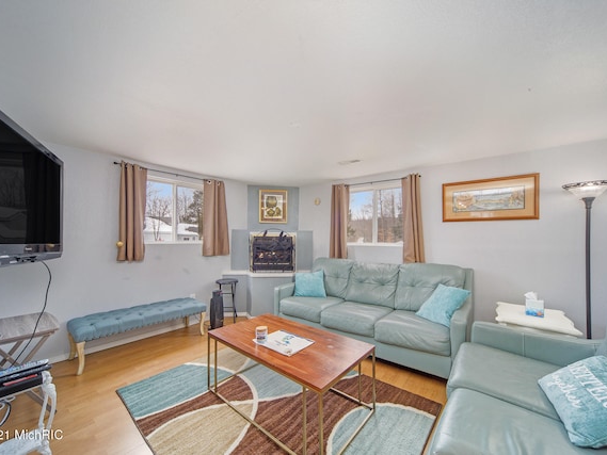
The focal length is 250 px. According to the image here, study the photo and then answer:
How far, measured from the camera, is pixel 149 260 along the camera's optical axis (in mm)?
3482

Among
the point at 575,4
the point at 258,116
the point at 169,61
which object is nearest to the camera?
the point at 575,4

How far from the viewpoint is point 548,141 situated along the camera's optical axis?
2416 millimetres

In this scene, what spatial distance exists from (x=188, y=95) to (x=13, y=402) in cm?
284

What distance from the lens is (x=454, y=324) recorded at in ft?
7.05

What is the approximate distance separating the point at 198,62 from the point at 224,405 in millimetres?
2431

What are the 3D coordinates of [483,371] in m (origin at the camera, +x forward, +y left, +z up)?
(1.54, -1.17, -0.93)

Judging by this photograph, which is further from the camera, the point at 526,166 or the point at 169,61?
the point at 526,166

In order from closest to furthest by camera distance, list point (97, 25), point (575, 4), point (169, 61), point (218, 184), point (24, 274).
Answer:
1. point (575, 4)
2. point (97, 25)
3. point (169, 61)
4. point (24, 274)
5. point (218, 184)

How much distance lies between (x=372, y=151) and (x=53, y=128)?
10.3 ft

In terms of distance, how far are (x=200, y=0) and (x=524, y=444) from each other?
2.33 metres

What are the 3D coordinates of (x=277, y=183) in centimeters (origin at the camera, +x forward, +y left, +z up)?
(455, 45, 80)

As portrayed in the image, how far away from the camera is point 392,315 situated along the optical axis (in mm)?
2697

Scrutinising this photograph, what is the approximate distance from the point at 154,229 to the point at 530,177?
4.87 meters

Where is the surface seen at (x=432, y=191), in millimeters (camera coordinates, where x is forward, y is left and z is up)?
(3343, -1805, 501)

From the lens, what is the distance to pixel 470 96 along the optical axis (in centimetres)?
166

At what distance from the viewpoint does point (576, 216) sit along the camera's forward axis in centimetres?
245

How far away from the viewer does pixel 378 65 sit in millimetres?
1383

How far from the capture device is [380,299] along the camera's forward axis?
123 inches

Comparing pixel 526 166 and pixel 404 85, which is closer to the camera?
pixel 404 85

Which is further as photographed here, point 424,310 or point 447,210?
point 447,210

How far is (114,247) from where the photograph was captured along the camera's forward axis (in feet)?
10.5

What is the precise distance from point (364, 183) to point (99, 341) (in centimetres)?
409
